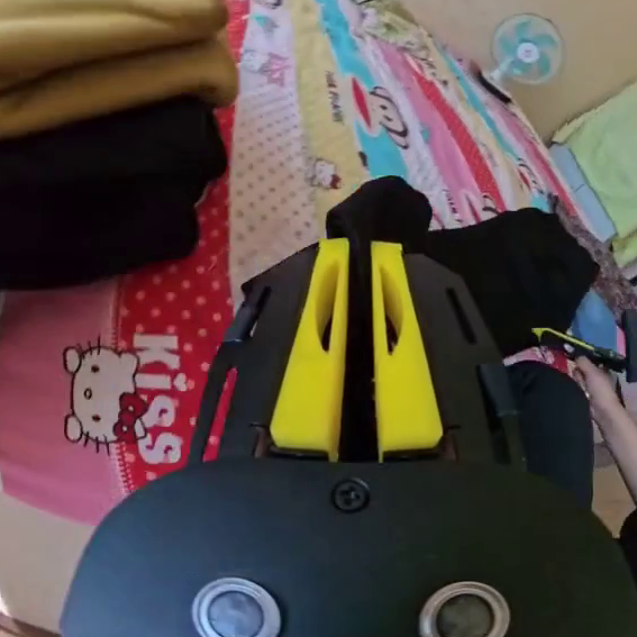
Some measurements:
Q: Could you tell me how far apart the spot at [581, 435] and the spot at [100, 251] really are?
A: 18 inches
Q: What's the as-the-crow-flies distance from the spot at [370, 88] to the spot at [161, 381]?
A: 26 inches
Q: Is it the spot at [581, 435] or the spot at [100, 251] that's closer to the camera?
A: The spot at [100, 251]
Q: which is nearer, the spot at [619, 80] or the spot at [161, 381]
A: The spot at [161, 381]
